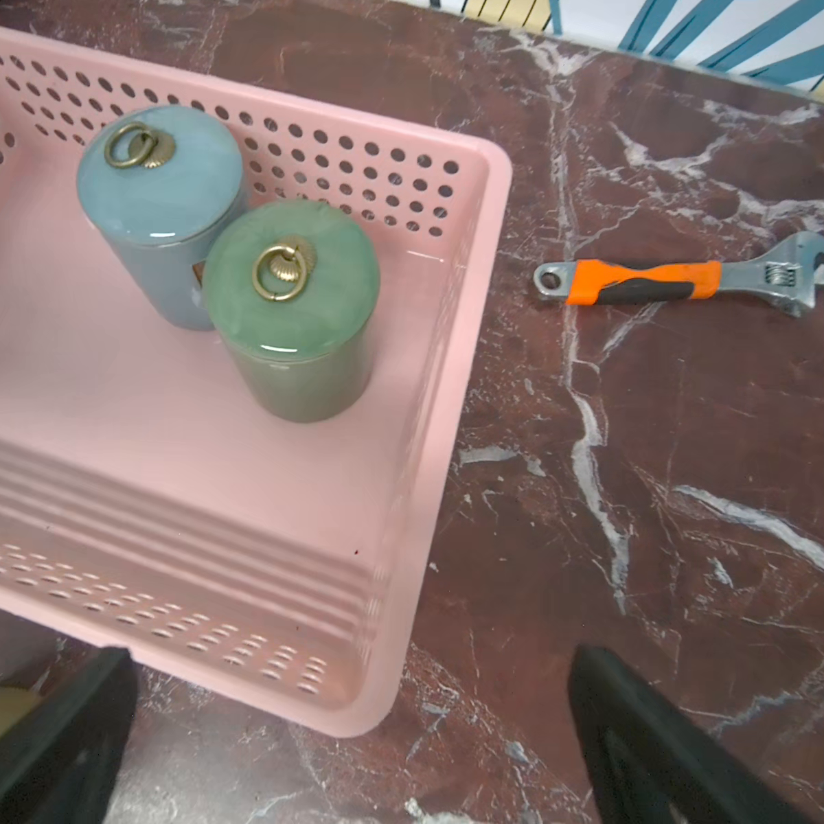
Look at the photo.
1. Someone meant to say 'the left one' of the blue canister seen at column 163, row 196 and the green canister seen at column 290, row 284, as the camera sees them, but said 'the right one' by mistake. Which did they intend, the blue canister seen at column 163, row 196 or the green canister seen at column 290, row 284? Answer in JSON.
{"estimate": "the blue canister"}
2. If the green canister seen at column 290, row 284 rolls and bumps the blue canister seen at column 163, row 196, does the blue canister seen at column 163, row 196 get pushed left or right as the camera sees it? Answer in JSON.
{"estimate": "left"}
